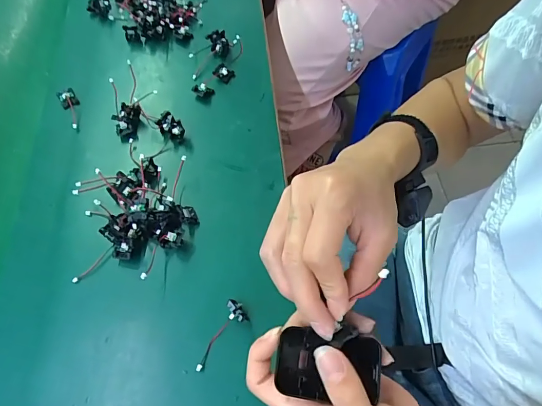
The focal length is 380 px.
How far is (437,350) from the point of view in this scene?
410 millimetres

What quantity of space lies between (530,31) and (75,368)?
1.520ft

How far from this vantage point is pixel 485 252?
358 mm

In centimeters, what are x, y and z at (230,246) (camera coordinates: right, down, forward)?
(-4.2, 4.6, 39.7)

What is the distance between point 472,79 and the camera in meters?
0.35

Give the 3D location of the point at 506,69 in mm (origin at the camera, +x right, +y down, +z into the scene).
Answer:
(195, -110, 311)

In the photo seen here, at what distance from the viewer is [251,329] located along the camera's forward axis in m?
0.35

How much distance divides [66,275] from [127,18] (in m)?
0.39

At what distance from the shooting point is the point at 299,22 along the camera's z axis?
669mm

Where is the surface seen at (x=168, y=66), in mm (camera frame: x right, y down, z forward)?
(-148, -196, 541)

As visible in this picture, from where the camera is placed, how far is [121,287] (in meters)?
0.37

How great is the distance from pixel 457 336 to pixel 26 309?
0.42m

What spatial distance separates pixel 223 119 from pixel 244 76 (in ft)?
0.27

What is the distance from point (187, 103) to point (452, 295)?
391 millimetres

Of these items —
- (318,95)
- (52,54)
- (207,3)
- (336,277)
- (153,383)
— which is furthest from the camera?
(318,95)

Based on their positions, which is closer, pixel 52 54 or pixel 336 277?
pixel 336 277

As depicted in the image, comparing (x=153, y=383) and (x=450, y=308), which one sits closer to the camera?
(x=153, y=383)

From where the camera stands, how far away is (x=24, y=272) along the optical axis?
378mm

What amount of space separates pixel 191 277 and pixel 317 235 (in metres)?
0.20

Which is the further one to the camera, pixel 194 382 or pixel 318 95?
pixel 318 95

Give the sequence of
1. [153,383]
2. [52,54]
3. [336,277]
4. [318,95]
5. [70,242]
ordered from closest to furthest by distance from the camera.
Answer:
[336,277] < [153,383] < [70,242] < [52,54] < [318,95]

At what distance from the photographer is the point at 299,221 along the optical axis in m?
0.23

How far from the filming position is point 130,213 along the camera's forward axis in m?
0.38
